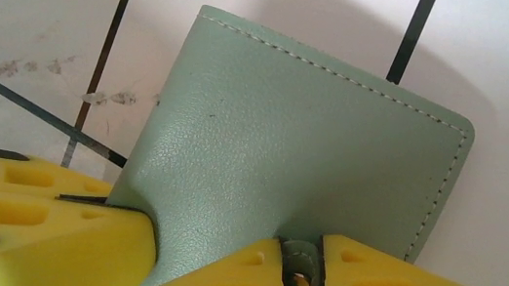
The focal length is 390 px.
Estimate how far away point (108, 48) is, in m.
0.141
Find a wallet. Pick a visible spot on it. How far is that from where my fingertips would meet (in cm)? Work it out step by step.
Where the fingertips would meet: at (304, 260), depth ≈ 9.3 cm
Wallet: at (269, 139), depth ≈ 8.9 cm
Forward = object depth - fingertip depth = 8.9 - 9.3 = -0.4 cm
Right of the fingertips ≈ -0.8 cm
Down from the fingertips ≈ -3.0 cm
Total distance = √(forward² + right² + down²) = √((-0.4)² + (-0.8)² + (-3.0)²) = 3.1 cm
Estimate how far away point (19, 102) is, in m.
0.154
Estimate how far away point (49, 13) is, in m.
0.151
